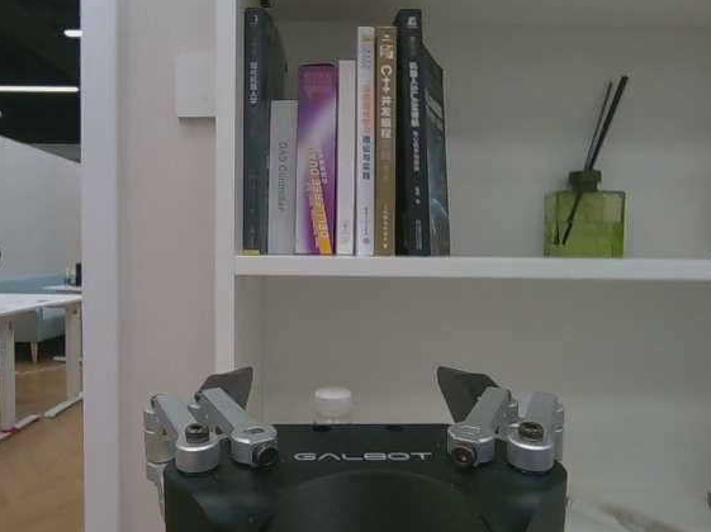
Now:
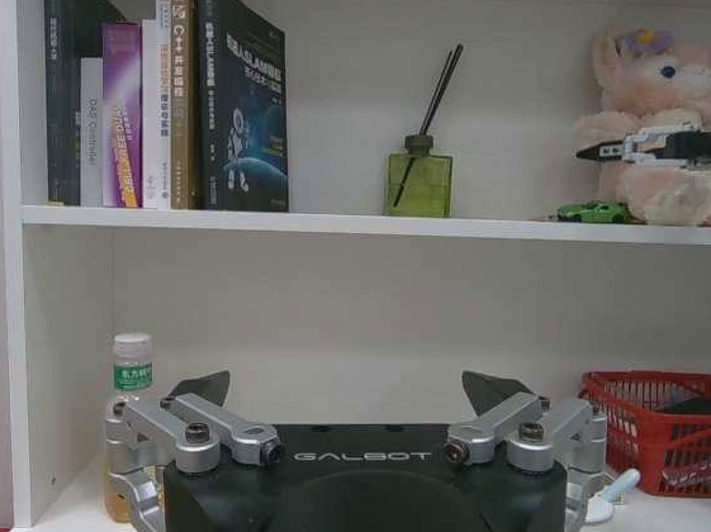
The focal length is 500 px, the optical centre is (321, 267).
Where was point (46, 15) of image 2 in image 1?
[246, 60]
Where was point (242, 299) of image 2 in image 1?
[398, 345]
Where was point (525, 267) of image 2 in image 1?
[697, 307]
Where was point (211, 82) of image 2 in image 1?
[415, 123]
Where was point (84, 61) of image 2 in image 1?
[275, 104]
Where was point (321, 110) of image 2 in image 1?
[480, 148]
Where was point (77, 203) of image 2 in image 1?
[267, 251]
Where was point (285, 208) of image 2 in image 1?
[448, 250]
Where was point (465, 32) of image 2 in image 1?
[628, 63]
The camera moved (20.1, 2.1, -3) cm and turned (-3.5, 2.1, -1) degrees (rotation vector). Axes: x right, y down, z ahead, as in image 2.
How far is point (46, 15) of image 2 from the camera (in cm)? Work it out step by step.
In image 1: (246, 60)
Lens distortion: small
With the camera's turn undone = (246, 60) rotated by (3.5, -2.1, 1) degrees = (229, 20)
Shift in x = 229 - 46 = 183 px
Pixels from centre = 229 - 321 = -92 px
Depth = (focal length × move right - pixels from centre × move ahead) / shift = (500 × 20.1 - (-92) × (-3)) / 183 = (10050 - 276) / 183 = 9774 / 183 = 53.4 cm
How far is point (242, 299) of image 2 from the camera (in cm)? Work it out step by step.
In image 1: (398, 345)
Lens distortion: small
With the camera's turn undone = (398, 345) rotated by (3.5, -2.1, 1) degrees = (378, 315)
Shift in x = 378 - 242 = 136 px
Pixels from centre = 378 - 321 = 57 px
Depth = (focal length × move right - pixels from centre × move ahead) / shift = (500 × 20.1 - 57 × (-3)) / 136 = (10050 - (-171)) / 136 = 10221 / 136 = 75.2 cm
